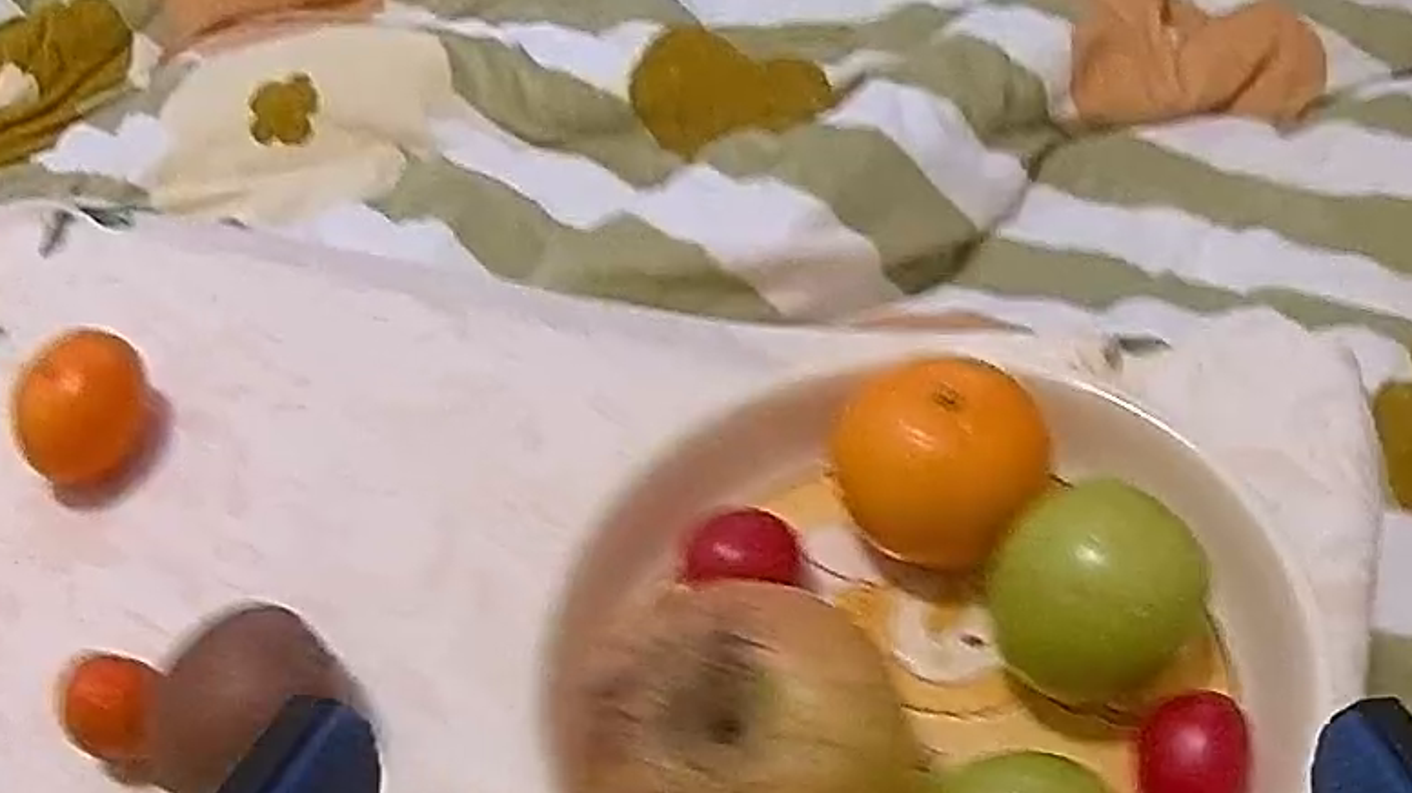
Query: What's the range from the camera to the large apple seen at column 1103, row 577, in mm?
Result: approximately 252 mm
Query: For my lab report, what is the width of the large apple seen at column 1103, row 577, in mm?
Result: approximately 54 mm
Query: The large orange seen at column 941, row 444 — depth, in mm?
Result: approximately 281 mm
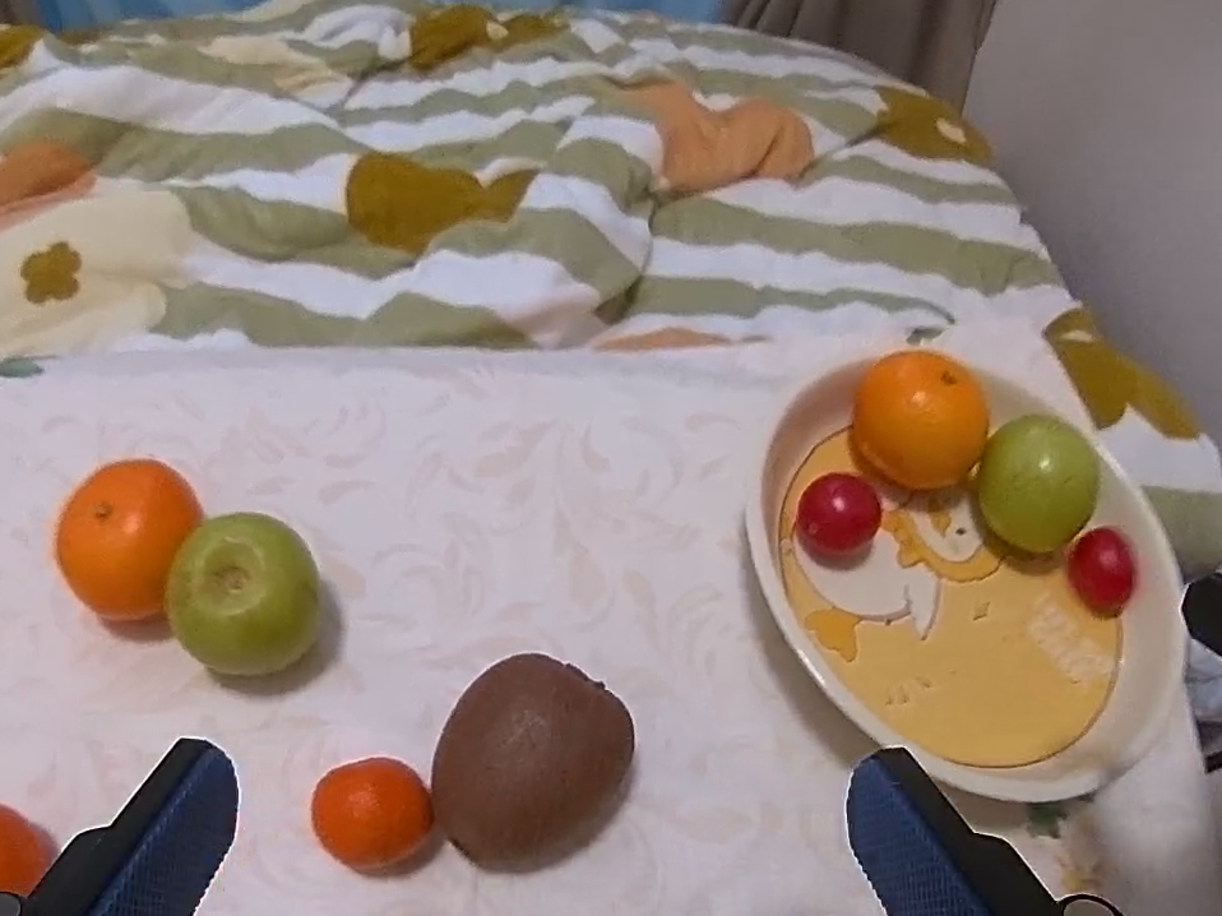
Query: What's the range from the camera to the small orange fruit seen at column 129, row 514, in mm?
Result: approximately 239 mm
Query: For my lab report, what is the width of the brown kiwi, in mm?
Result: approximately 51 mm
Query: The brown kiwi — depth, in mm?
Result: approximately 209 mm
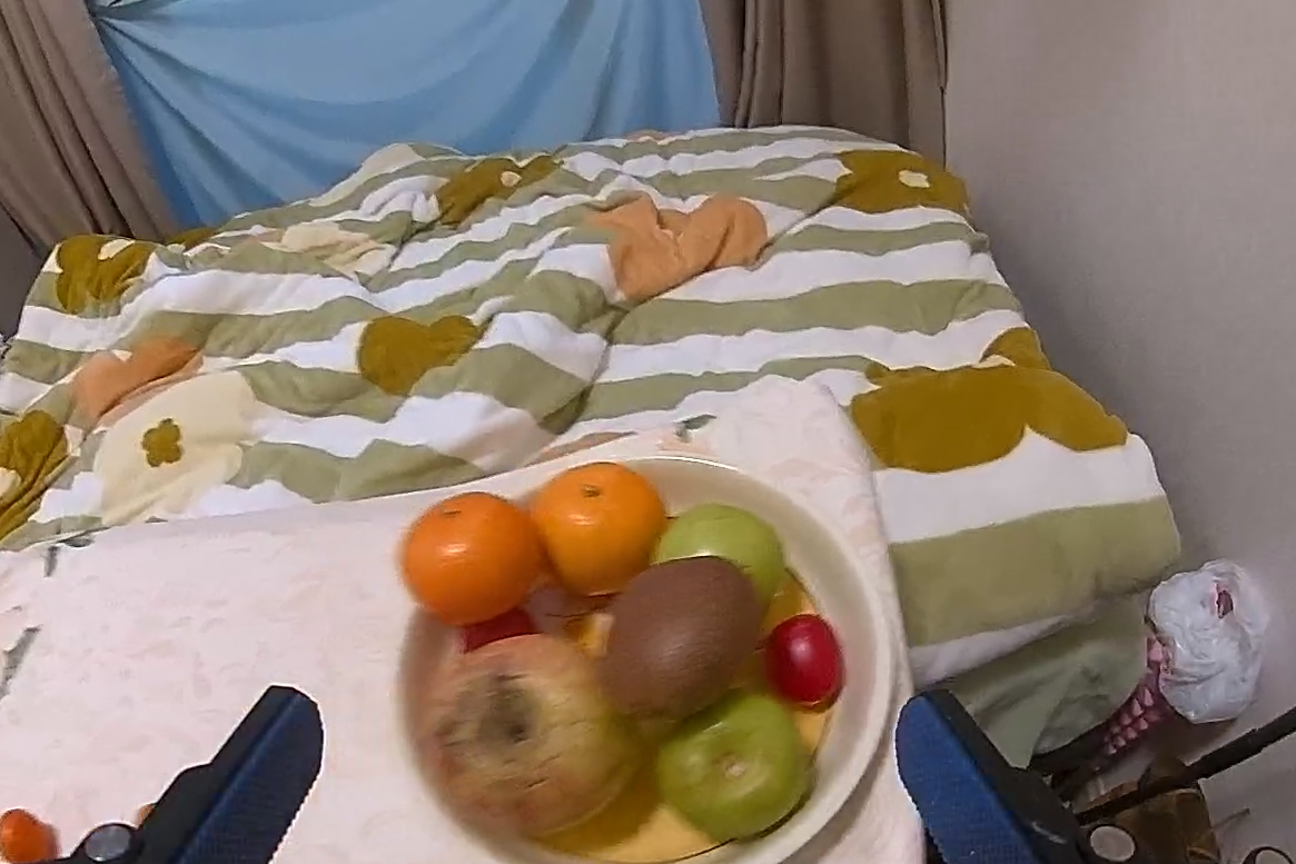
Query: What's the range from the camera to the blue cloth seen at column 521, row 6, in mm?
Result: approximately 1116 mm
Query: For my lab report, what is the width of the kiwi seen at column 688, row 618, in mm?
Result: approximately 47 mm
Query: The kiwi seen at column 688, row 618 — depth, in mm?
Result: approximately 207 mm
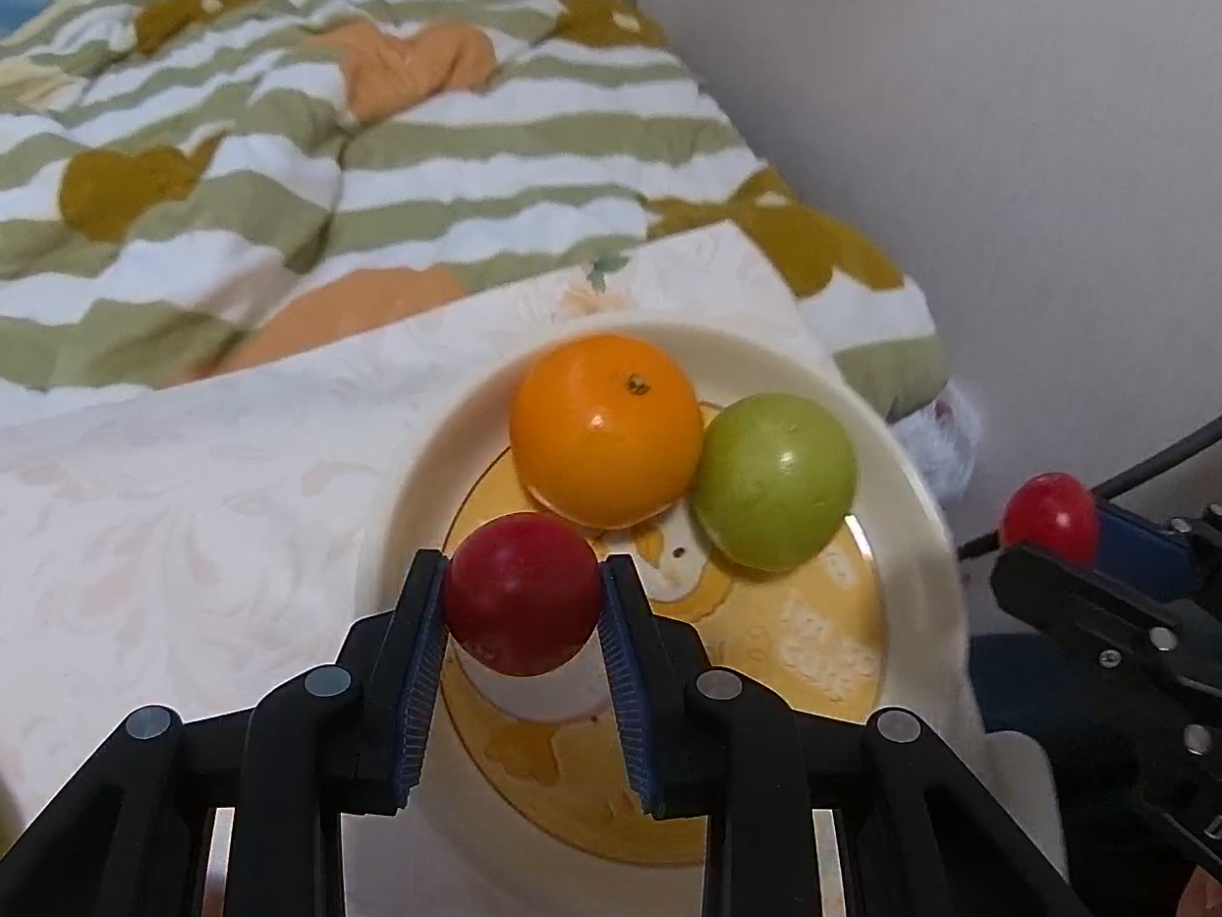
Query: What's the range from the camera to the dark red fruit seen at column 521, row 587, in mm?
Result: approximately 104 mm
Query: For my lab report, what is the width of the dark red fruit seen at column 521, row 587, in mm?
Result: approximately 30 mm
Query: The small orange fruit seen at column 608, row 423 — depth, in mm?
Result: approximately 159 mm
